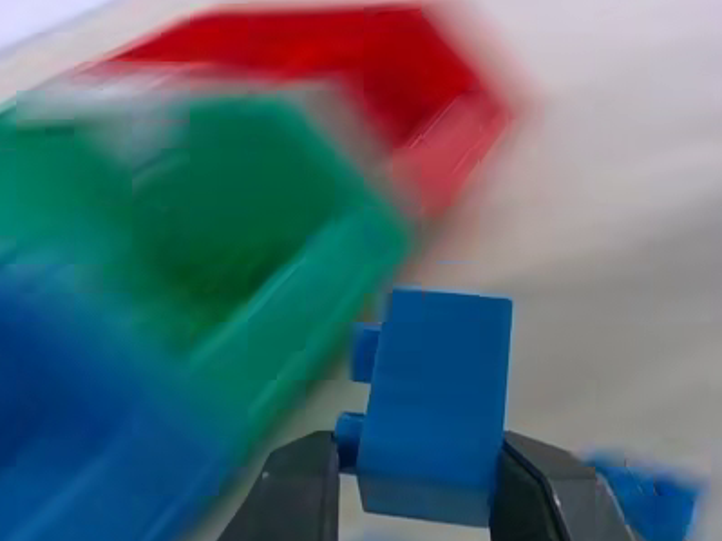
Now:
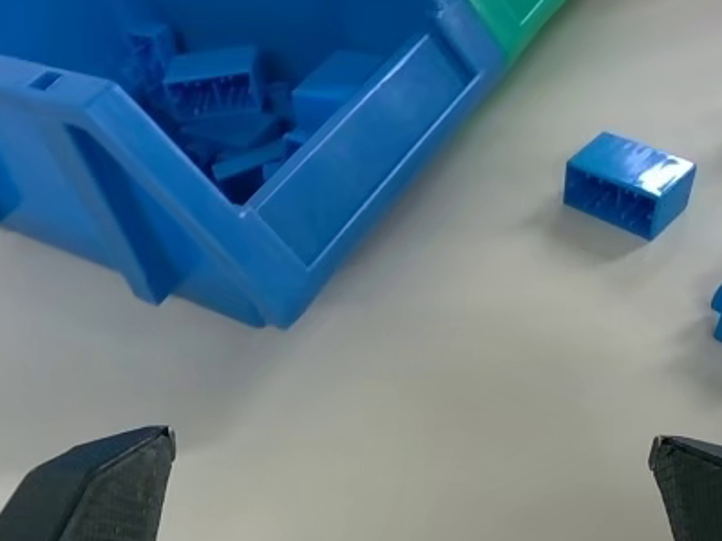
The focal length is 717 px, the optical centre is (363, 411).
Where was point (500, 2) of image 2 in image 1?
[185, 413]
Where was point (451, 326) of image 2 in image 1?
out of view
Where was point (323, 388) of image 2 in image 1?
out of view
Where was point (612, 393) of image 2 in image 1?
out of view
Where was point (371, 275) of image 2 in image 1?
out of view
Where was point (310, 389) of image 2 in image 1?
out of view
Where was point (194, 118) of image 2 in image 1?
out of view
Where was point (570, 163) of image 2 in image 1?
out of view
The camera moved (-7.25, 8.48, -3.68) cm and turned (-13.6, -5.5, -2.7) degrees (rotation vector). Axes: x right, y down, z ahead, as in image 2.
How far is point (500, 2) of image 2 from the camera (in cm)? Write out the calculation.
Same point in image 1: (185, 413)
Lens distortion: too large to triangulate
Depth ≈ 22.7 cm
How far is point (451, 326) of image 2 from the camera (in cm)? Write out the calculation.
Same point in image 1: out of view, so can't triangulate
Depth ≈ 20.0 cm
